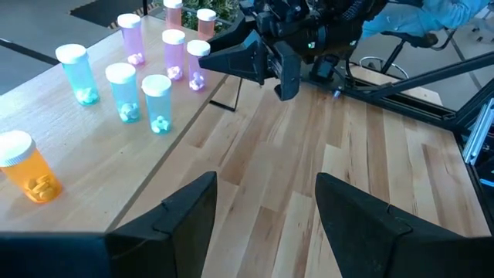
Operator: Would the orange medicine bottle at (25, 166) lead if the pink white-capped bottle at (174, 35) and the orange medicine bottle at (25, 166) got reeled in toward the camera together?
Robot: yes
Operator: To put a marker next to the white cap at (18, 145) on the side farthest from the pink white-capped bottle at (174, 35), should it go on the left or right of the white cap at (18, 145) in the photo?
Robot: left
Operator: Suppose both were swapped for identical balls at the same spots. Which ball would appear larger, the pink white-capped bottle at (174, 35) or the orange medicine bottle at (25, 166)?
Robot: the orange medicine bottle
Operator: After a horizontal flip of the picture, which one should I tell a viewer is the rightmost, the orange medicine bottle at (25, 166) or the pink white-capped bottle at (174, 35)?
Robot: the orange medicine bottle
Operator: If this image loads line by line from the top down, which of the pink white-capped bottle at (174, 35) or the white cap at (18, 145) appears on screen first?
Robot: the pink white-capped bottle
